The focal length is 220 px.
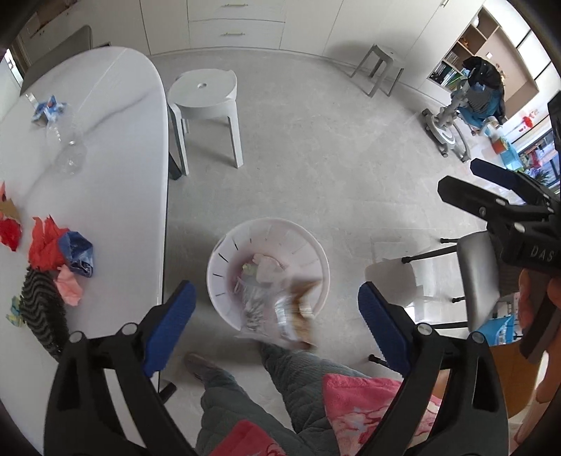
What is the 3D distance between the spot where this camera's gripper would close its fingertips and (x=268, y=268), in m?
0.50

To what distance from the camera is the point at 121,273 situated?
7.07 inches

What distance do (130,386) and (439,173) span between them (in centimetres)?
197.9

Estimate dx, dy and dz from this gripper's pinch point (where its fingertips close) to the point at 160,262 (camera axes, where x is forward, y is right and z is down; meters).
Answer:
(0.062, -0.116, -0.001)

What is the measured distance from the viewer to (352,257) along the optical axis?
1.02m

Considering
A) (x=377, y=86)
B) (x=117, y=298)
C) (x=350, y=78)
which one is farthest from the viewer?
(x=350, y=78)

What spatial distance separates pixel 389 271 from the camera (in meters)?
1.04

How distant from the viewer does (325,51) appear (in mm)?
1415

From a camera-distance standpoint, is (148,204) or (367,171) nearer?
(148,204)

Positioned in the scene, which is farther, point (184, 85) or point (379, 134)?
point (379, 134)

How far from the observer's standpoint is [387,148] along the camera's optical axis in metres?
1.30

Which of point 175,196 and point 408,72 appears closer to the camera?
point 175,196

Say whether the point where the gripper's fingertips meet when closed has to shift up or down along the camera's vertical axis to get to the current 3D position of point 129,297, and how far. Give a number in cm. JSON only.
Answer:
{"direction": "down", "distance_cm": 3.6}

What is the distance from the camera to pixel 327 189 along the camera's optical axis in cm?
110.5

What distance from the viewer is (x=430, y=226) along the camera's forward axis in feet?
3.87

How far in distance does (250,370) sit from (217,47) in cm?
231.7

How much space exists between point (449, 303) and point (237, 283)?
142.4cm

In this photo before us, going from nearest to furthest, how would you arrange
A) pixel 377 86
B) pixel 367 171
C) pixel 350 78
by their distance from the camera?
1. pixel 367 171
2. pixel 377 86
3. pixel 350 78

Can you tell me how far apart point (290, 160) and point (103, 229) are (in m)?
1.04

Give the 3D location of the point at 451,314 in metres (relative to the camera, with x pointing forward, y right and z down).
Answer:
(1.042, 1.213, 0.600)

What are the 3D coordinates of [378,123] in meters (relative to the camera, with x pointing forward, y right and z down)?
(1.359, 0.764, -0.784)

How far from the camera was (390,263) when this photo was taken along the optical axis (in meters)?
1.05

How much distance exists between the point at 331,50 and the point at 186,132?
1486mm

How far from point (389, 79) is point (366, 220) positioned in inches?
65.83

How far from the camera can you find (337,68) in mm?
1509

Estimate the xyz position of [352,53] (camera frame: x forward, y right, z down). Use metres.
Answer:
(1.397, 0.691, -1.595)

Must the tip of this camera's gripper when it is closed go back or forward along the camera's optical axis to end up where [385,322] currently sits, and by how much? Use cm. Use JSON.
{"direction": "back", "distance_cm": 5.2}
